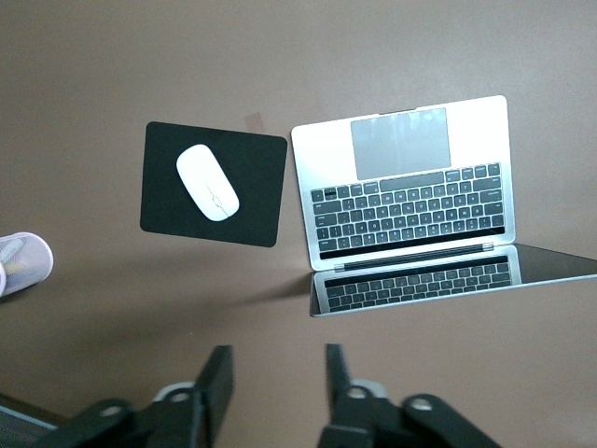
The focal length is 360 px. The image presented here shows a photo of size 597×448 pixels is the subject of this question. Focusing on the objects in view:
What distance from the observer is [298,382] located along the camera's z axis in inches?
22.39

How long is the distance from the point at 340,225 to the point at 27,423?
571 millimetres

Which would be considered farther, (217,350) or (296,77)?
(296,77)

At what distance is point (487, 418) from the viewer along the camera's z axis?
0.571 metres

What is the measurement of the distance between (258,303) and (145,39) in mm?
412

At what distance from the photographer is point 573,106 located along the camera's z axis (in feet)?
1.653

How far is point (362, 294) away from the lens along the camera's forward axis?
15.70 inches

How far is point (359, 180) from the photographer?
0.518m

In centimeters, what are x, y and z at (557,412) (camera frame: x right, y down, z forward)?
(40.5, 29.1, 56.8)

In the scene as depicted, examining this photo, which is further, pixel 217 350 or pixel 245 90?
pixel 245 90

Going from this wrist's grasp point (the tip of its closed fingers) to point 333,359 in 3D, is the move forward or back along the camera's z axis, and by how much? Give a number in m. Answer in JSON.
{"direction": "back", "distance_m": 0.018}

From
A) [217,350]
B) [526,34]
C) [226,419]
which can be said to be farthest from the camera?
[226,419]

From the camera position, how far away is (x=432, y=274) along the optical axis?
17.68 inches

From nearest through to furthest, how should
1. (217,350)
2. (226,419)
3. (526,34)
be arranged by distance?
(217,350) < (526,34) < (226,419)

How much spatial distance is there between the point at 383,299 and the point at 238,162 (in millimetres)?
286

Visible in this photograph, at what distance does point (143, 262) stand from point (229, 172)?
0.192m

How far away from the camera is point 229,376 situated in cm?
21.1

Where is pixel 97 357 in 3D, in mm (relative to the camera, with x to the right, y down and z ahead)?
(-324, 205, 569)

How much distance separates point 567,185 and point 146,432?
0.613m

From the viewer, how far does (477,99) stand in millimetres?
502

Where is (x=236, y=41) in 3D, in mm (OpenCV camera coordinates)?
(-90, -260, 501)

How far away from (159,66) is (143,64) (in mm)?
23

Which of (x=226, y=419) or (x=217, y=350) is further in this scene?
(x=226, y=419)

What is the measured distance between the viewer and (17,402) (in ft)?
1.907

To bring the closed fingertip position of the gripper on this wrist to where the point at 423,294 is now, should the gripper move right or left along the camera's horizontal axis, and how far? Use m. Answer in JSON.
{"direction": "right", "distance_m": 0.135}

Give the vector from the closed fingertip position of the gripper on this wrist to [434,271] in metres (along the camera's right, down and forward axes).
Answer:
(0.185, -0.006, 0.310)

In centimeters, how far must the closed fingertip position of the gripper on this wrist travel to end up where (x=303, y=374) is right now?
43.7
